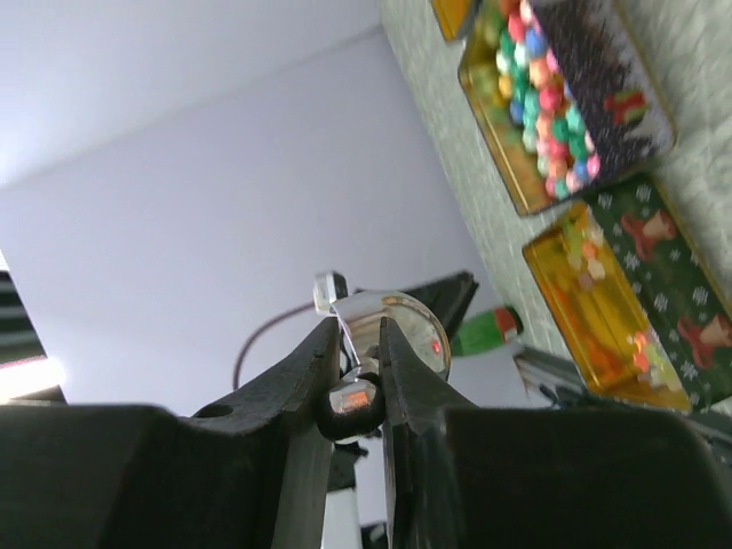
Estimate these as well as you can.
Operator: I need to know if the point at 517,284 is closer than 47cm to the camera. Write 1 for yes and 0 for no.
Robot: 0
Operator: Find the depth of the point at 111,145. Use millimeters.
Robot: Estimated at 911mm.
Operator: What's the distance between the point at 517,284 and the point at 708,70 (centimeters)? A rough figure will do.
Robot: I'd say 49cm.
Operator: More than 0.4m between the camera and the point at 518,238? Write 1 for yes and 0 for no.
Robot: 1
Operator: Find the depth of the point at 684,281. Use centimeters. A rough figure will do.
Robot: I'd estimate 31cm.
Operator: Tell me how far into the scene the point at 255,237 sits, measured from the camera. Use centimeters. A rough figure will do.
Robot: Roughly 90cm.
